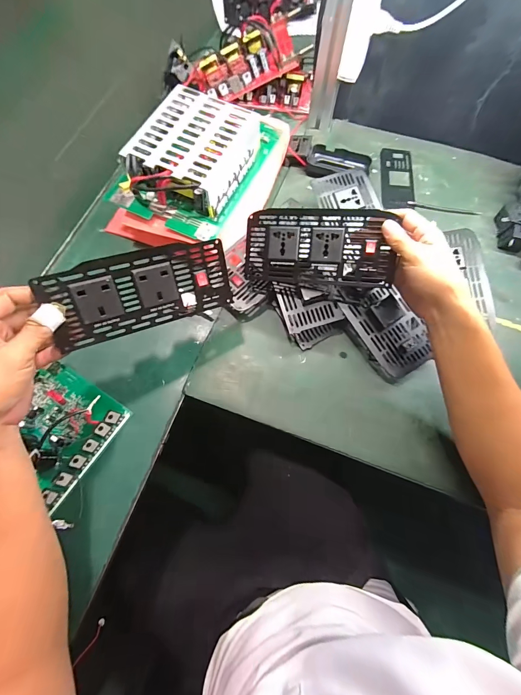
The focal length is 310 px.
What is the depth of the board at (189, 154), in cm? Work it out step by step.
Edge pixels: (201, 92), (147, 245)
True span ≈ 24.5 cm
Apparent span = √((201 − 147)² + (245 − 92)²) = 162 px
Depth = focal length × true span ÷ apparent span = 310 × 24.5 ÷ 162 = 46.9 cm
